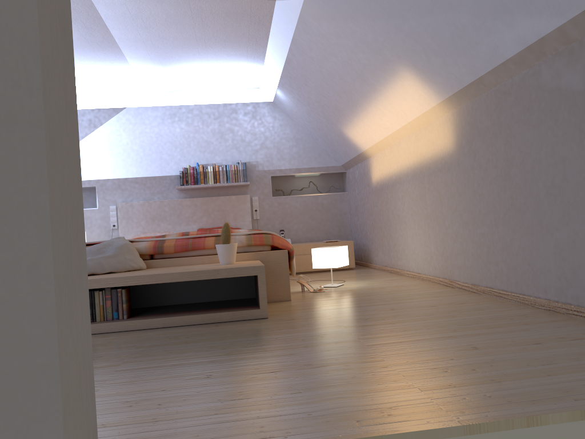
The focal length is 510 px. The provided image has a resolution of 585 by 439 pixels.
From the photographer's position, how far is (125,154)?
6.42m

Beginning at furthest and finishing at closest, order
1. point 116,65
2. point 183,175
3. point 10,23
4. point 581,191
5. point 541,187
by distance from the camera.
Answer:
point 183,175 → point 116,65 → point 541,187 → point 581,191 → point 10,23

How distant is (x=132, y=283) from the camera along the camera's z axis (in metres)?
2.83

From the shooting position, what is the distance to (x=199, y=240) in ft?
11.9

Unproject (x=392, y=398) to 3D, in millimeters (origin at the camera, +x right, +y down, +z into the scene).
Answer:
(285, 507, 1438)

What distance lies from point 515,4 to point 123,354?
2.38 m

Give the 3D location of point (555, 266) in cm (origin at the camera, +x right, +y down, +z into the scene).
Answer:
(130, 23, 250)

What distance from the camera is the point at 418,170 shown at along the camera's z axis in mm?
4205

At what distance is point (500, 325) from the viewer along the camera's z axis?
2277 mm

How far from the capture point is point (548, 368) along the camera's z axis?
5.26ft

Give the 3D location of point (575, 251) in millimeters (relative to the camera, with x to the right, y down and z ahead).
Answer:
(1309, 147, 2343)

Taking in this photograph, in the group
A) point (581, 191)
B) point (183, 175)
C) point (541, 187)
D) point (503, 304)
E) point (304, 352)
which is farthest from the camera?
point (183, 175)

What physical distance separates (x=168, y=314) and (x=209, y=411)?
1619 millimetres

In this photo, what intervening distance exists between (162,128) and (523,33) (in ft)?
16.1

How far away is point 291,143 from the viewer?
6.67m

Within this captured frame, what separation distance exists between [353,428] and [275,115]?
5.75 metres

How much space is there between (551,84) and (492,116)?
56 cm

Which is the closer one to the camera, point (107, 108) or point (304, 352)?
point (304, 352)

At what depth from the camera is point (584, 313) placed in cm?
228

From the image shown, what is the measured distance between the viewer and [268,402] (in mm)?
1473

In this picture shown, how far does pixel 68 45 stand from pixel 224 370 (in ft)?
4.00

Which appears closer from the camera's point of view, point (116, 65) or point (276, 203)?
point (116, 65)

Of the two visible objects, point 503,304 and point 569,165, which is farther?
point 503,304
